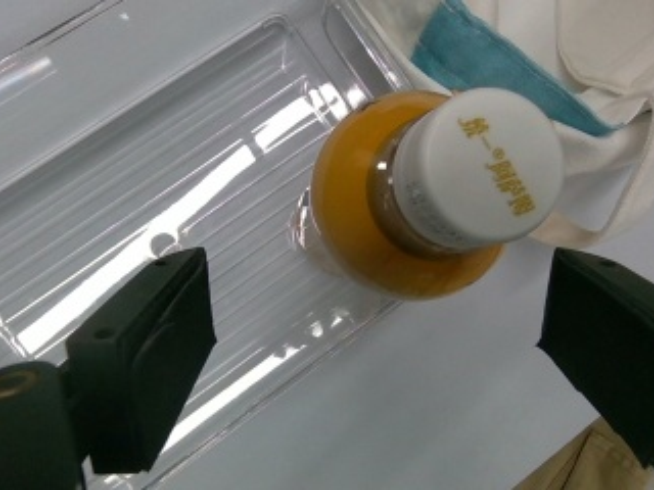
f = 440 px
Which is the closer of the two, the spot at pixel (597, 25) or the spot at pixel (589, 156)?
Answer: the spot at pixel (589, 156)
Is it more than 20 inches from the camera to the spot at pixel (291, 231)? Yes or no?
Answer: no
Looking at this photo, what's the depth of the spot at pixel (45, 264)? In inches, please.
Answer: 9.0 inches
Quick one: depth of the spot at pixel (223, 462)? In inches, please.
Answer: 9.4 inches
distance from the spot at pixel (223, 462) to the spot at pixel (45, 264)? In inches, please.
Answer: 5.5 inches
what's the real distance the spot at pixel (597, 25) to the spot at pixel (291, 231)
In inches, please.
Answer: 8.9 inches
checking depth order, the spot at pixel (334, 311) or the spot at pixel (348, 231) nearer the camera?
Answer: the spot at pixel (348, 231)
